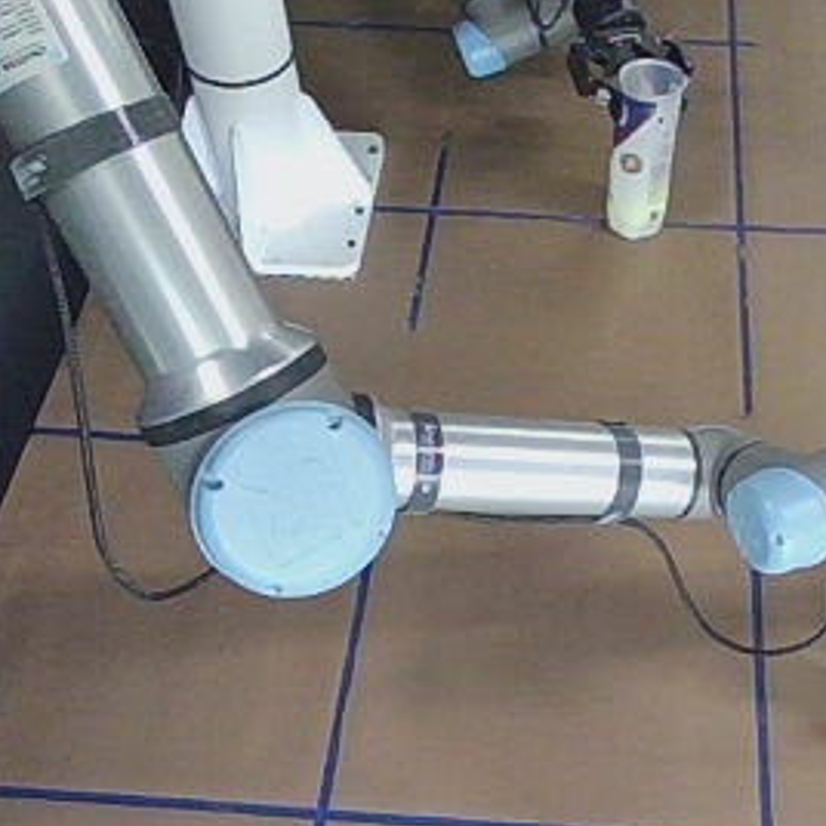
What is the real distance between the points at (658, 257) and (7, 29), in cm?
95.9
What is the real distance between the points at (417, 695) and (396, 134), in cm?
84.0
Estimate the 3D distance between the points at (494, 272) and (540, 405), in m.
0.222
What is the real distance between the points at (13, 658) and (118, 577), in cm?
12.3
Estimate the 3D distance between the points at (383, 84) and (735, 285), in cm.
61.4
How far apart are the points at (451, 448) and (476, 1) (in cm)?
90.0
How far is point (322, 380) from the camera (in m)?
0.656
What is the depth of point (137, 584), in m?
1.151
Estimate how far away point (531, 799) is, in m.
1.028
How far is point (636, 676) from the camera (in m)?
1.100
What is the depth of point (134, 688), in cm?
109.3
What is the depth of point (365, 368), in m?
1.325
